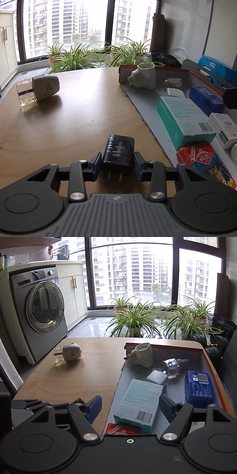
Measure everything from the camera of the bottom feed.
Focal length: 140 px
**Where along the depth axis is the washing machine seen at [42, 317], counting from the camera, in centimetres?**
94.8

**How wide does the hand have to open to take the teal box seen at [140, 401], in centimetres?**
6.7

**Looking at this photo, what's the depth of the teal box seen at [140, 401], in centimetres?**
24.4

